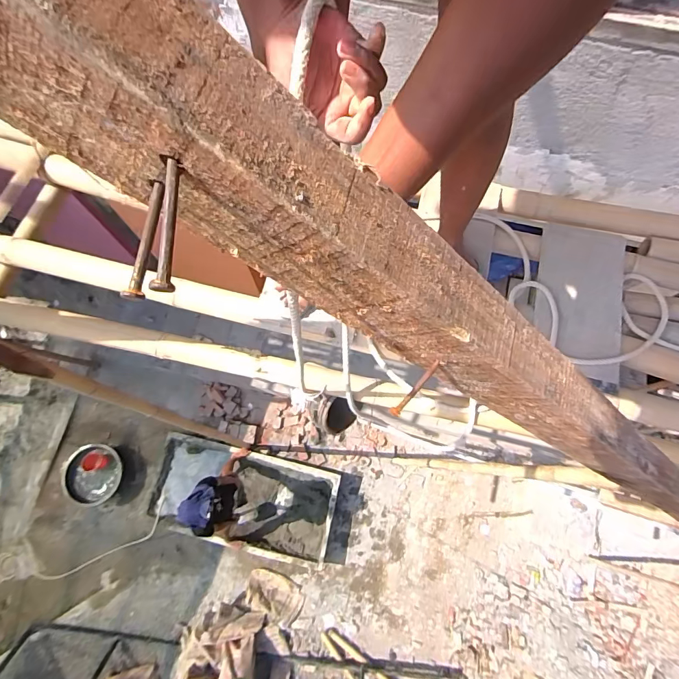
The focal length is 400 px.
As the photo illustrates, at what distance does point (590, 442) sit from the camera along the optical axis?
0.323m

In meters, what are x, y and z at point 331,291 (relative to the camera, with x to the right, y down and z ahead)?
(-0.004, -0.022, 0.183)

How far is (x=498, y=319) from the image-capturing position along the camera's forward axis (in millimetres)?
216

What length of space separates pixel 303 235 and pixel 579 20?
270 mm

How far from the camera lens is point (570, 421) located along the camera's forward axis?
0.282m

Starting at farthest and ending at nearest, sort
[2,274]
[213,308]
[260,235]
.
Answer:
[2,274] > [213,308] > [260,235]

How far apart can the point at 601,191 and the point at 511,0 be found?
126.2cm

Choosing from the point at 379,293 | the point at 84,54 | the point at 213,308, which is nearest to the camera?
the point at 84,54

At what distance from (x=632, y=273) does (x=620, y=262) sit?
1.72 inches

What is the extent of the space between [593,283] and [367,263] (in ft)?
3.530

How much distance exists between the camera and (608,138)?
3.604ft

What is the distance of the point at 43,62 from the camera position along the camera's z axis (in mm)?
99

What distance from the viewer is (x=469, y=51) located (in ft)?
0.934

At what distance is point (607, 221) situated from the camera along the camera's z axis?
109.5 centimetres

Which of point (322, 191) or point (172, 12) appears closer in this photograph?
point (172, 12)

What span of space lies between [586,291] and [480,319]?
979 millimetres

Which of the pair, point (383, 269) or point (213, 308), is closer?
point (383, 269)

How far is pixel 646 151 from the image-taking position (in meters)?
1.103

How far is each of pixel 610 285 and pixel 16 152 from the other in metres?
1.812

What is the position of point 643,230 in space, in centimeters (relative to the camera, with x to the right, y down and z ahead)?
(83.0, -29.8, 108.6)

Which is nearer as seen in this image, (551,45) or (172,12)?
(172,12)

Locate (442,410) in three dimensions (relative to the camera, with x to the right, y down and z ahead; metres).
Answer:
(0.244, 0.169, 0.947)

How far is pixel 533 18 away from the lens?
263mm
